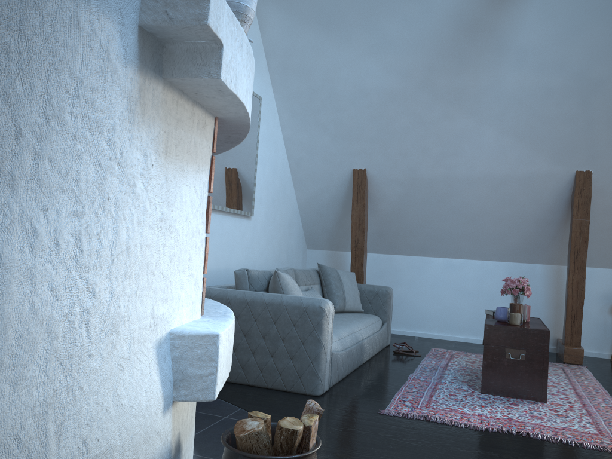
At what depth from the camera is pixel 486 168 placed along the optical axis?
17.7ft

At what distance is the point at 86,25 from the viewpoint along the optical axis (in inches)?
47.6

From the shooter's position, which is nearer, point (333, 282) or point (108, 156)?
point (108, 156)

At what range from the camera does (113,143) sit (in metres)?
1.30

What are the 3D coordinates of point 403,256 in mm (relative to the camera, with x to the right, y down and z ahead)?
(1174, 329, 6408)

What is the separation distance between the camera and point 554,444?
275 cm

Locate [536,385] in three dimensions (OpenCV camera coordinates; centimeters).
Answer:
(158, 107, 362)

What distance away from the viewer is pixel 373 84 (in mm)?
5203

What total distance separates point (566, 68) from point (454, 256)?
2401 millimetres

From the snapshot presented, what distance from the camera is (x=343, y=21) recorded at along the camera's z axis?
194 inches

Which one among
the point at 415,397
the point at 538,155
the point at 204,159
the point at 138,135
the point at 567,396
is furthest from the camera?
the point at 538,155

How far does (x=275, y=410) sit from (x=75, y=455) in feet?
6.61

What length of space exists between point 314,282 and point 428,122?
1.95 meters

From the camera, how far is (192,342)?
5.17 ft

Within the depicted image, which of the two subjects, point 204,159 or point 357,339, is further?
point 357,339

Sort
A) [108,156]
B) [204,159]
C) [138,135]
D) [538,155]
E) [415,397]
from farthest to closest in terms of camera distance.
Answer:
[538,155]
[415,397]
[204,159]
[138,135]
[108,156]

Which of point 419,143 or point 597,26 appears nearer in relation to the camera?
point 597,26

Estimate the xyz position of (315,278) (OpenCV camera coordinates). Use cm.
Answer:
(9, 48, 516)

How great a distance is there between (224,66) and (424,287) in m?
5.22

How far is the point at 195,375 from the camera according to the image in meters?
1.57

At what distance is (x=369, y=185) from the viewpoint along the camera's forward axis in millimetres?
5937

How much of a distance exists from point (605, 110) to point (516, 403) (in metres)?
2.80

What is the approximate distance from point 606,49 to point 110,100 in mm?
4464
